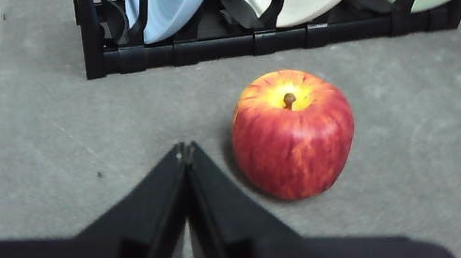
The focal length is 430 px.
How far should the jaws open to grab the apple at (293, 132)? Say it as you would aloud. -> Seven centimetres
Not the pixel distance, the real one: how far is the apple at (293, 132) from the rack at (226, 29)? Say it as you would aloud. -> Twenty-three centimetres
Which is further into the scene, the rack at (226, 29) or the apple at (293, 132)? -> The rack
